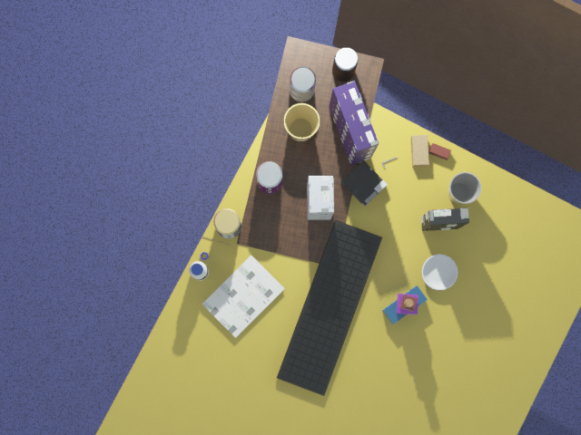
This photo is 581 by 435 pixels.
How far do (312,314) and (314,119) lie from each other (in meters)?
0.499

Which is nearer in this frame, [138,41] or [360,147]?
[360,147]

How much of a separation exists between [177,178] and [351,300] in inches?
45.31

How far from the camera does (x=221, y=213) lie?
2.693 metres

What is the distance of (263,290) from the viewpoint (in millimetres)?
2786

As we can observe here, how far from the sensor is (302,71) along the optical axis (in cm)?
273.5

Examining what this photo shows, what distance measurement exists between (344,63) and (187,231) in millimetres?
1181

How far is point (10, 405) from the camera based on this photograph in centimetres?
364.0

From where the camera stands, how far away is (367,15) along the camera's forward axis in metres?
3.300

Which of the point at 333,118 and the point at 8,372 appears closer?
the point at 333,118

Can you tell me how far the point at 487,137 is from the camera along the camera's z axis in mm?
3759

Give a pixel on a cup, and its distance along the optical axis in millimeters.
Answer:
[301, 121], 2840 millimeters

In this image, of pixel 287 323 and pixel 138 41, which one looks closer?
pixel 287 323

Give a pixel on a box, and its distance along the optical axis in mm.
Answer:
(364,183), 2801 mm

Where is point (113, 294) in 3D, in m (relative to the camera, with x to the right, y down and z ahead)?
(-0.600, 0.261, 3.685)

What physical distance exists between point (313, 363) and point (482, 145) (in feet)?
4.336

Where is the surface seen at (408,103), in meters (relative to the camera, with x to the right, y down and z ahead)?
(0.412, -0.396, 3.769)

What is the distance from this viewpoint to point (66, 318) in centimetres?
367.4

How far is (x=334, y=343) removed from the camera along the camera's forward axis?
2766mm
